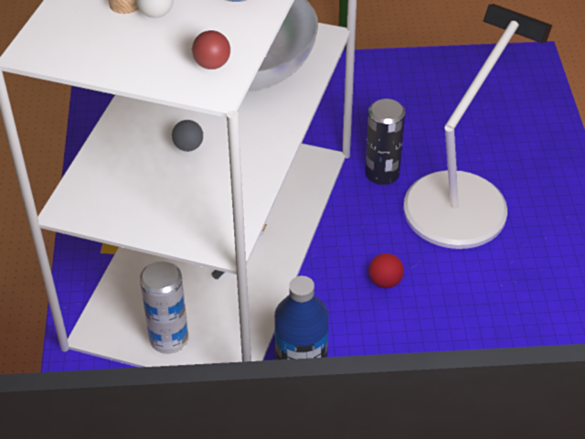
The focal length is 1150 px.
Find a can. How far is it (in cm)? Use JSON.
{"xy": [164, 306], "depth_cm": 145.5}
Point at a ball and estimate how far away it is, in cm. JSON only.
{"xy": [386, 271], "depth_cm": 158.0}
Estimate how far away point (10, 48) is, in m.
1.210
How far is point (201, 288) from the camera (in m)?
1.608
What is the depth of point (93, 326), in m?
1.564
